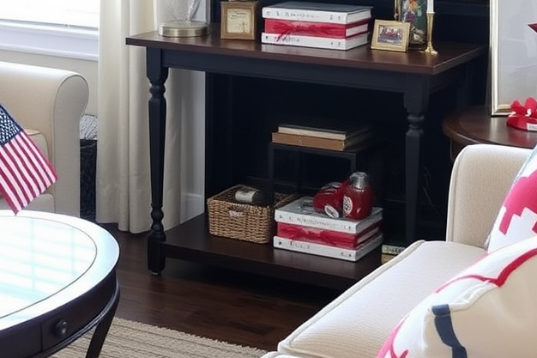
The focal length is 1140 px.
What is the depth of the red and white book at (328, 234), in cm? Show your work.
Endpoints: (275, 232), (380, 232)
Real span ≈ 32.8 cm
Span in pixels = 380 − 275 = 105 px
Depth = focal length × real span ÷ span in pixels = 1140 × 32.8 ÷ 105 = 356.1 cm
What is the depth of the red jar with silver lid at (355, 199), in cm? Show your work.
Endpoints: (357, 172), (357, 220)
Real span ≈ 15.2 cm
Span in pixels = 220 − 172 = 48 px
Depth = focal length × real span ÷ span in pixels = 1140 × 15.2 ÷ 48 = 361.0 cm
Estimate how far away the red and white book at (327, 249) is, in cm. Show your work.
Endpoints: (273, 245), (381, 244)
Real span ≈ 34.1 cm
Span in pixels = √((381 − 273)² + (245 − 244)²) = 108 px
Depth = focal length × real span ÷ span in pixels = 1140 × 34.1 ÷ 108 = 359.9 cm
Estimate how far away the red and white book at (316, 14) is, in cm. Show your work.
Endpoints: (261, 11), (371, 15)
Real span ≈ 34.1 cm
Span in pixels = √((371 − 261)² + (15 − 11)²) = 110 px
Depth = focal length × real span ÷ span in pixels = 1140 × 34.1 ÷ 110 = 353.4 cm
